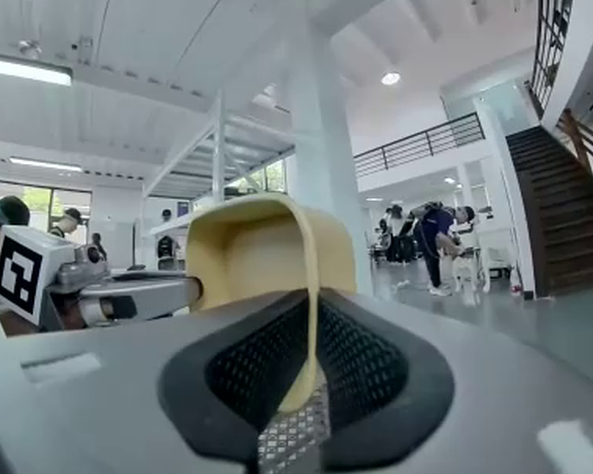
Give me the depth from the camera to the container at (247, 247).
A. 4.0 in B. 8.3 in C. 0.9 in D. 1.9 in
B.
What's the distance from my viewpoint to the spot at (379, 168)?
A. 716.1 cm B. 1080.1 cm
A.
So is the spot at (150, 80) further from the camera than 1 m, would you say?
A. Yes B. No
A.
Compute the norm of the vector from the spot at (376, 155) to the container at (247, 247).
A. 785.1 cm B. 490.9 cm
A.
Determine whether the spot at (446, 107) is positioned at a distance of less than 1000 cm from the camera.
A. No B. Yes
B.
